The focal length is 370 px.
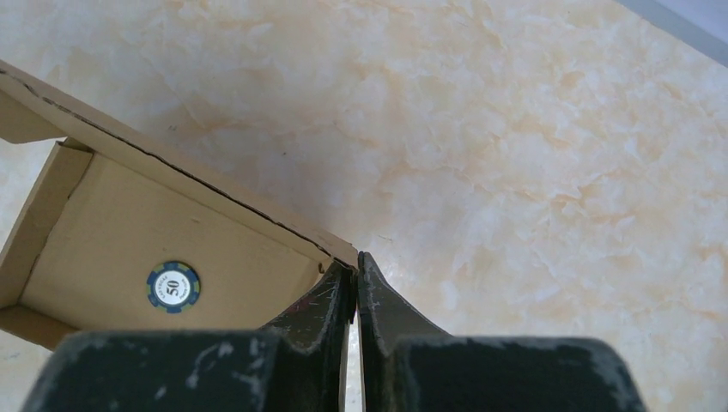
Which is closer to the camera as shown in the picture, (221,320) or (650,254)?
(221,320)

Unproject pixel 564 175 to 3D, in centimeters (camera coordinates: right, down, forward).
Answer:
(17.3, -2.9, 31.9)

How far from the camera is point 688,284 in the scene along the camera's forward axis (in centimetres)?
33.7

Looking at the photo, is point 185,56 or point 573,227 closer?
point 185,56

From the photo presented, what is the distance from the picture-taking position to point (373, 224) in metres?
0.304

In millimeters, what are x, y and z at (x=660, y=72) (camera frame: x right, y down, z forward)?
(263, -121, 325)

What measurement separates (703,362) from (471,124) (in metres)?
0.312

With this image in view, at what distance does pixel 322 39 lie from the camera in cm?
29.3

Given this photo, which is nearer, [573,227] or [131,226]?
[131,226]

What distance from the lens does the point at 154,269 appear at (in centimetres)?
28.6

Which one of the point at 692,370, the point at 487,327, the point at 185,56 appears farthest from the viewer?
the point at 692,370

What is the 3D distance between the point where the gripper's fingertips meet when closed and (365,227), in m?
0.154

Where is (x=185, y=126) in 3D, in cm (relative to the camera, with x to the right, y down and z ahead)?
(-13.8, -6.3, 28.5)

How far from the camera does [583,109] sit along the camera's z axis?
31.9cm

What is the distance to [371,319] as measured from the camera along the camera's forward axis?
82 mm

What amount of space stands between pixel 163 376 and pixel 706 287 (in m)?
0.458

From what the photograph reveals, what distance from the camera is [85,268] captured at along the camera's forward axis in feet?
0.925

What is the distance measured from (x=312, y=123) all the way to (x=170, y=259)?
0.154 meters

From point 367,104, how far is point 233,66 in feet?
0.352

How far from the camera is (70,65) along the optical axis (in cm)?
27.4

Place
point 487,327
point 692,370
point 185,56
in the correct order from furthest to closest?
1. point 692,370
2. point 487,327
3. point 185,56

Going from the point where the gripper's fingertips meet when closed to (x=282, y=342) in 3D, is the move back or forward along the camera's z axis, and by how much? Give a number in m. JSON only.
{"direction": "back", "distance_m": 0.115}

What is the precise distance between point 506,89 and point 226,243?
26.1 cm

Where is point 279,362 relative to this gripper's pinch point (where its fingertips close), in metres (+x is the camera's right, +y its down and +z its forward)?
(-0.004, -0.007, -0.116)

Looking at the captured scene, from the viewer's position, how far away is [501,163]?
31.3 cm

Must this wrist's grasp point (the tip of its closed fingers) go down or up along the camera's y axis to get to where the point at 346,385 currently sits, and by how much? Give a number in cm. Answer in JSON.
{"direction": "down", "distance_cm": 2.1}

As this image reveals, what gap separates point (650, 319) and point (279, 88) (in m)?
0.384
